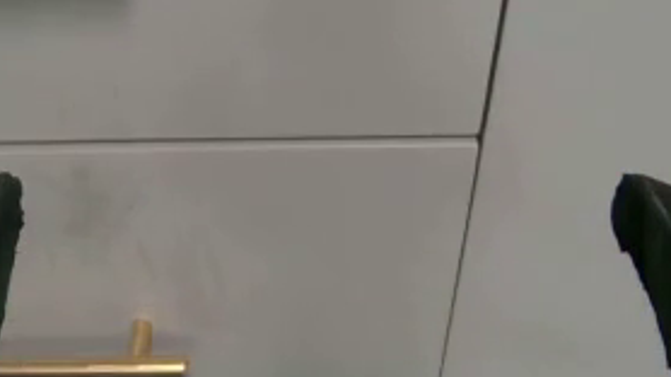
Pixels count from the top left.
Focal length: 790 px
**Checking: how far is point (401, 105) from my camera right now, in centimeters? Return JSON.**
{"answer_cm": 34.3}

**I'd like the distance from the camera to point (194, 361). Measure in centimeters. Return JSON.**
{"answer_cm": 44.6}

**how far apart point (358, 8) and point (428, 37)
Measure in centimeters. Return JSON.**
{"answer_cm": 3.2}

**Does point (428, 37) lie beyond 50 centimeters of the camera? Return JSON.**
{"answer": false}

